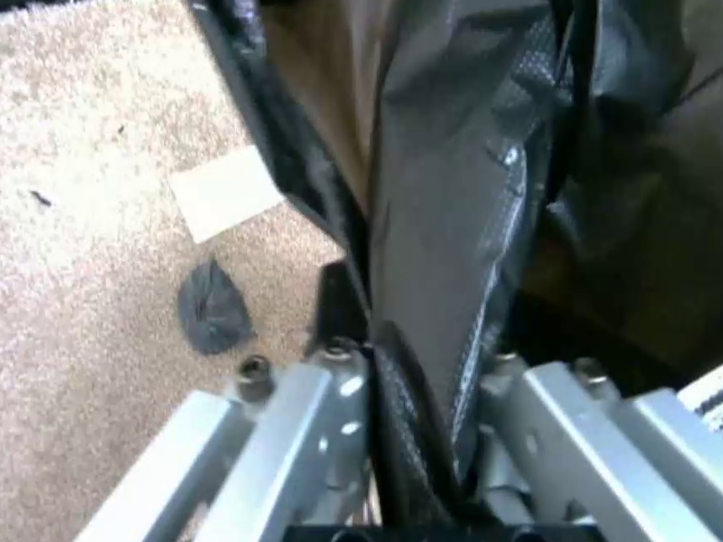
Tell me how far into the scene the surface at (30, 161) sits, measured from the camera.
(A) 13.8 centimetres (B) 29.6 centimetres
B
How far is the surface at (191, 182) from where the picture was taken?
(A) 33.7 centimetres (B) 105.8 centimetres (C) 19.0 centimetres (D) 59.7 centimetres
A
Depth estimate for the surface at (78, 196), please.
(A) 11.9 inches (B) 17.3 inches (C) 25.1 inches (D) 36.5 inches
A
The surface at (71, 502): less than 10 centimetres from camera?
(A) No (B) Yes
A
